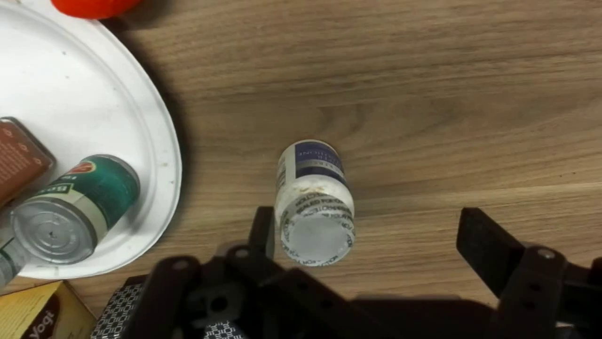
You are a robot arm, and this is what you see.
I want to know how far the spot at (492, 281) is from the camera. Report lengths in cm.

Roughly 13.2 cm from the viewpoint.

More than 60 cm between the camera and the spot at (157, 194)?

No

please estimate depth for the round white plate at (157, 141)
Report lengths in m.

Its depth is about 0.221 m.

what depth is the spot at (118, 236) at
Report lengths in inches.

Looks like 10.2 in.

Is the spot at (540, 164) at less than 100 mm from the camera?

No

